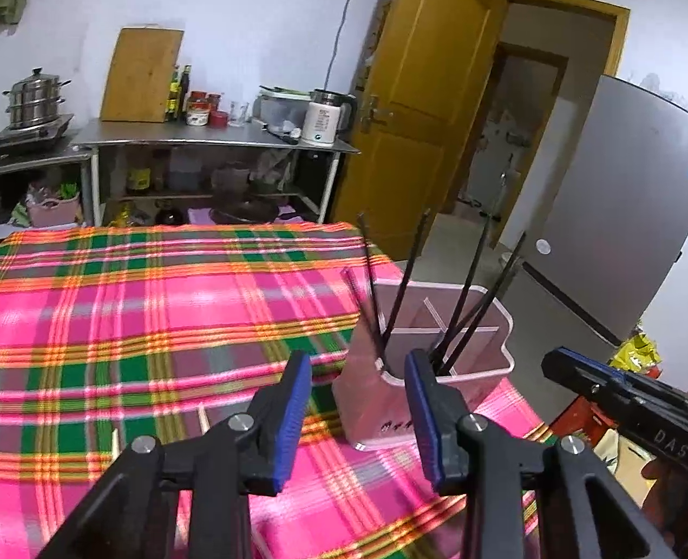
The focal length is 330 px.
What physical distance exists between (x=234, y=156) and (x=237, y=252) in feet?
3.719

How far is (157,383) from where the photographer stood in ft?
0.965

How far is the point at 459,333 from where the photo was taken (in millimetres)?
303

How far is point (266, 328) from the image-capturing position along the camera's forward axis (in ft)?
1.338

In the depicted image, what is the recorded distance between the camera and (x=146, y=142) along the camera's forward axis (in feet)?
3.019

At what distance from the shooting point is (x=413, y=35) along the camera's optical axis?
1.255 m

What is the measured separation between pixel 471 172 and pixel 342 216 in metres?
2.341

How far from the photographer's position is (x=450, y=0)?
46.66 inches

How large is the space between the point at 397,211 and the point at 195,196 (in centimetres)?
113.0

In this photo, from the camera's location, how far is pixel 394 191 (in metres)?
1.814

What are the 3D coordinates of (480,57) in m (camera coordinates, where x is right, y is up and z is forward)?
(0.785, 1.293, 1.508)

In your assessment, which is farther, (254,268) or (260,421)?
(254,268)

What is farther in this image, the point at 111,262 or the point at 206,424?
the point at 111,262

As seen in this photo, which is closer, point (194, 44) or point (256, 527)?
point (256, 527)

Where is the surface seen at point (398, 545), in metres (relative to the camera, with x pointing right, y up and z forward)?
(0.045, -0.232, 0.219)

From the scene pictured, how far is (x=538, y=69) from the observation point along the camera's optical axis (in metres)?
2.354

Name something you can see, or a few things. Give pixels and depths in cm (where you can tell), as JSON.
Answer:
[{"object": "kettle", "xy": [322, 120], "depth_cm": 124.2}, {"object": "fridge", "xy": [632, 203], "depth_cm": 71.1}, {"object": "pink divided utensil holder", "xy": [490, 378], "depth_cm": 28.2}, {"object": "plaid-covered table", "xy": [143, 323], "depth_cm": 34.7}, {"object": "steamer pot", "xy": [35, 98]}, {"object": "steel counter", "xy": [208, 136], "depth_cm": 110.4}]

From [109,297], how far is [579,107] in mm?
3099
